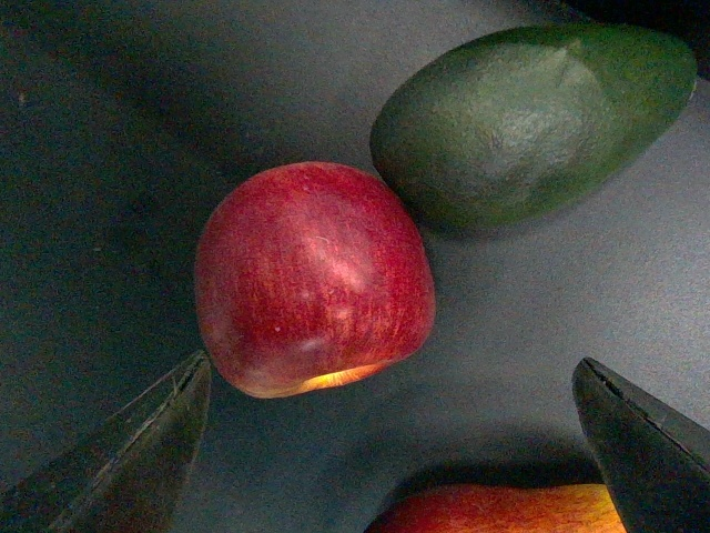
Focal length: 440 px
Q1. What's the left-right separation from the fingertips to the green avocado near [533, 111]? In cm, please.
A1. right 4

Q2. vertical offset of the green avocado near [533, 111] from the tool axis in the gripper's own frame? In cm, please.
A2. up 5

